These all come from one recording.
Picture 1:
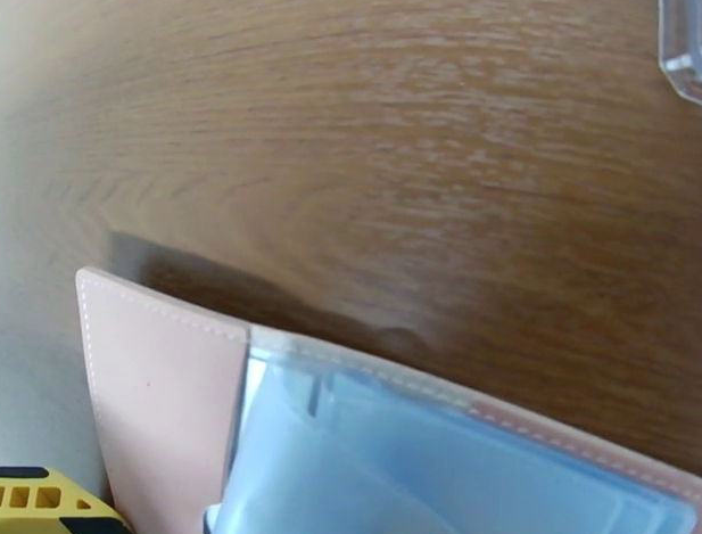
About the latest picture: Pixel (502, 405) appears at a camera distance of 77 millimeters.
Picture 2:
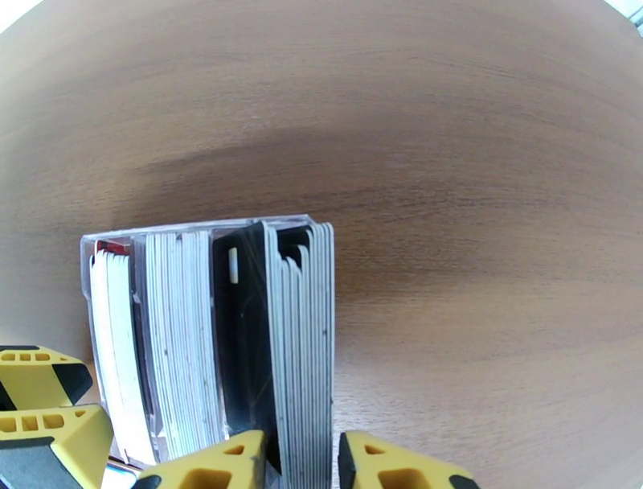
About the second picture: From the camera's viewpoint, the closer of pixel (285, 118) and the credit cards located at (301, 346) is the credit cards located at (301, 346).
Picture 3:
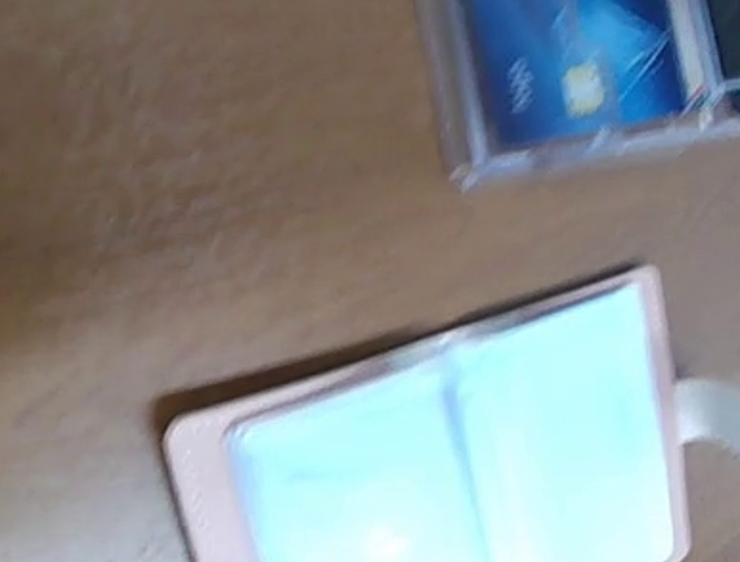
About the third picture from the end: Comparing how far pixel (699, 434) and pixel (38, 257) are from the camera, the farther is pixel (38, 257).
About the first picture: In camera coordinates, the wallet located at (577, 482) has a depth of 69 millimeters.
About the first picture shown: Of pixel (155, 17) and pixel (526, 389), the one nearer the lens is pixel (526, 389).
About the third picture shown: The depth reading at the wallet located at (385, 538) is 193 millimeters.
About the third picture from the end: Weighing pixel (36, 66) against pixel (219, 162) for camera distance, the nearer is pixel (219, 162).
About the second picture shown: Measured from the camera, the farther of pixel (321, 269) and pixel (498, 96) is pixel (498, 96).
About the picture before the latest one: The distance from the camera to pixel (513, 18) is 152 millimeters.
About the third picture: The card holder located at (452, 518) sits 203 millimeters from the camera.
